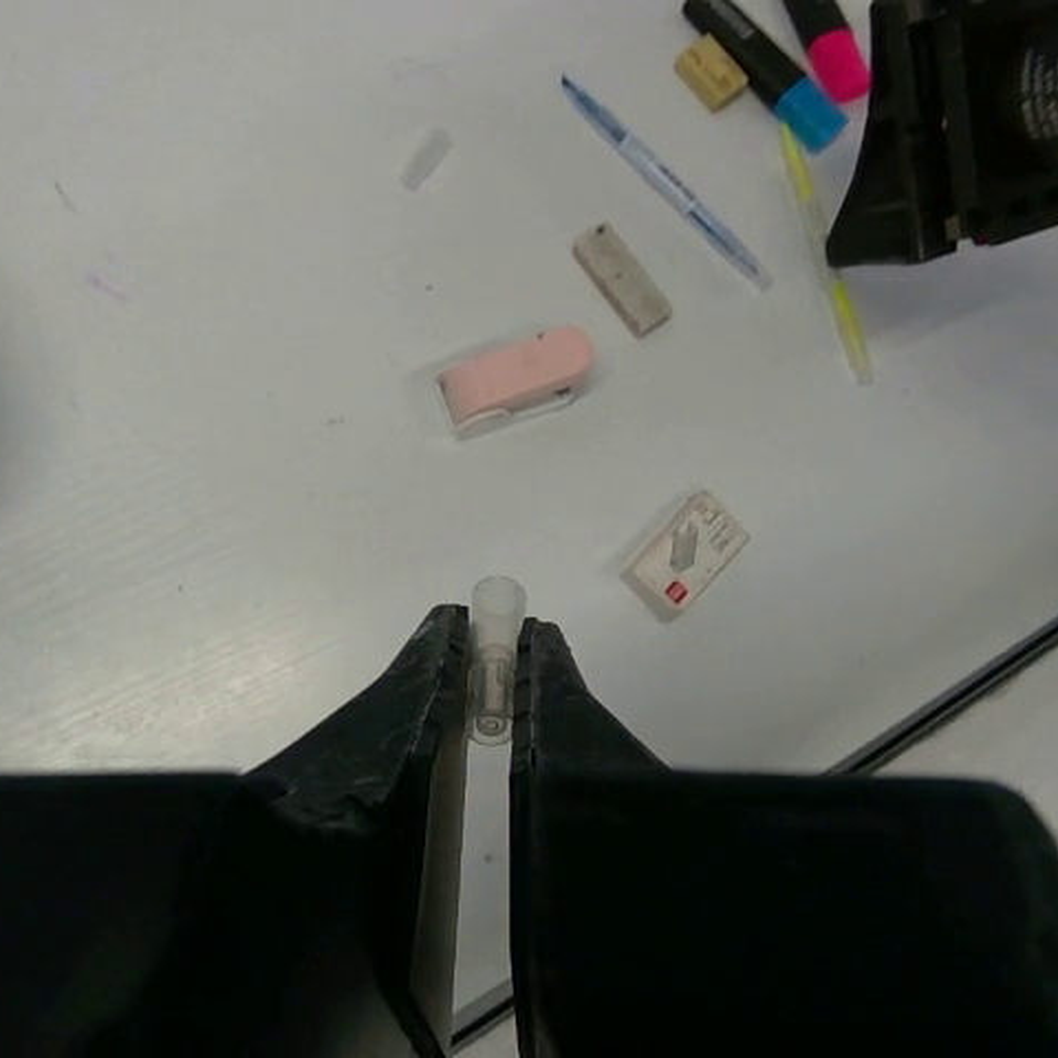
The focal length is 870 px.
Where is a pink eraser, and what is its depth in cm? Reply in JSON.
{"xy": [534, 373], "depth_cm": 36.1}
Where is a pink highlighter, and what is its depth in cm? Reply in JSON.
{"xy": [827, 38], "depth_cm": 45.7}
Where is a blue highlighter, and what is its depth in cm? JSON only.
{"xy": [779, 82], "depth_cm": 44.4}
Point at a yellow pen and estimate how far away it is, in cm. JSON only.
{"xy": [812, 214], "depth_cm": 44.9}
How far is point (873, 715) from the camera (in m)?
0.40
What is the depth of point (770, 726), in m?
0.39
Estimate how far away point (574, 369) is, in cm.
36.3
